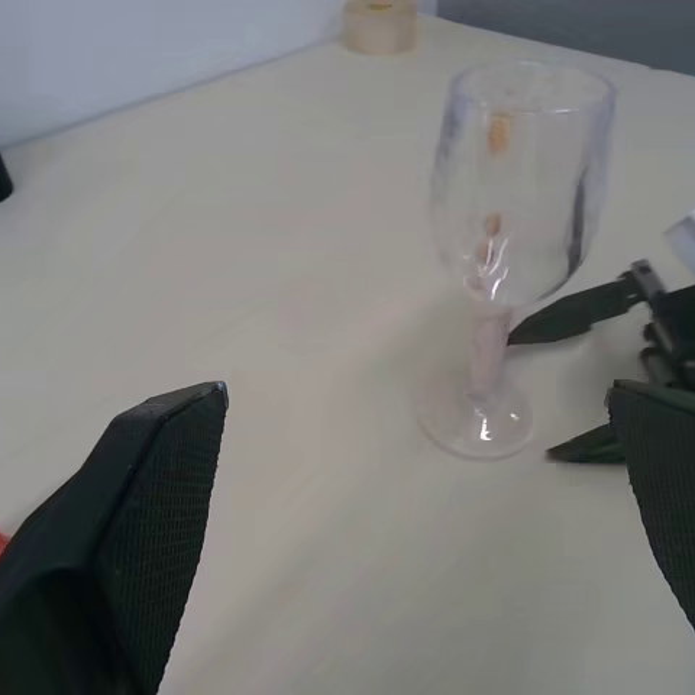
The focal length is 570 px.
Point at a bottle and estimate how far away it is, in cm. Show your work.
Position in the image: (378, 25)
Edge pixels: (343, 27), (416, 27)
Apparent size = 416 - 343 = 73 px
Real size ~ 9.9 cm
Depth = focal length * real size / apparent size = 570 * 9.9 / 73 = 77.3 cm
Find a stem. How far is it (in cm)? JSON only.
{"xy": [491, 326], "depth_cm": 27.6}
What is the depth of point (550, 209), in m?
0.21
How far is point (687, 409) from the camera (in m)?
0.08
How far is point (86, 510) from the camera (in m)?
0.06
